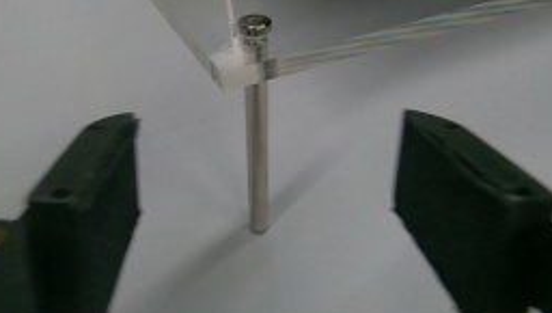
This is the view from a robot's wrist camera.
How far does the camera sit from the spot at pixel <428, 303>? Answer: 145 mm
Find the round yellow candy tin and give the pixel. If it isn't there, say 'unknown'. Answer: unknown
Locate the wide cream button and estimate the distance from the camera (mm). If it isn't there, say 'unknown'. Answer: unknown
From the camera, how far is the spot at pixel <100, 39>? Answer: 198 mm
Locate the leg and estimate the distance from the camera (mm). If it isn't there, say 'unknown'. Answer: <255, 152>, 132 mm
